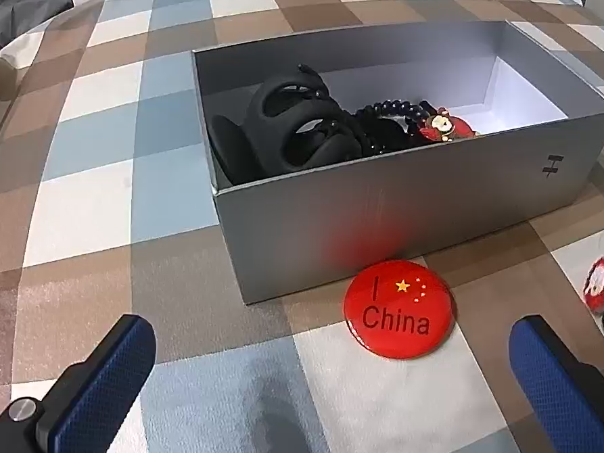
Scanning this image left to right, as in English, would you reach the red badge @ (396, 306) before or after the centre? After
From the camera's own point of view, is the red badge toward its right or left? Right
